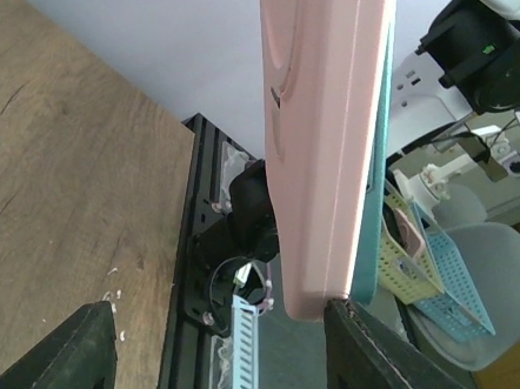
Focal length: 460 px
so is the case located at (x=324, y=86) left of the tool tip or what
No

